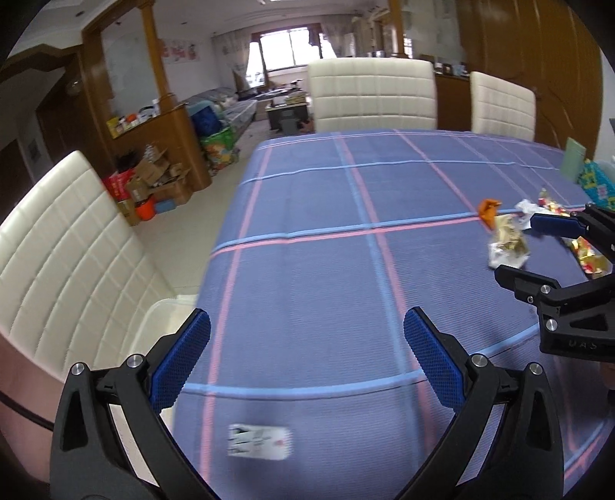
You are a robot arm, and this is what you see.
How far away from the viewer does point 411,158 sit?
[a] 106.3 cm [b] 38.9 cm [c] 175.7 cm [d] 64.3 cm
[b]
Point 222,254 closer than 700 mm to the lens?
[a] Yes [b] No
[a]
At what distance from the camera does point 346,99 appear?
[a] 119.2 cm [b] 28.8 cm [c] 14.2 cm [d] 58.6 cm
[d]
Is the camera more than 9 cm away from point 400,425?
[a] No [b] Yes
[b]
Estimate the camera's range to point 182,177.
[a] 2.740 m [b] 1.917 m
[b]
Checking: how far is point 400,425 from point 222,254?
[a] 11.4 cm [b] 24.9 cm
[b]
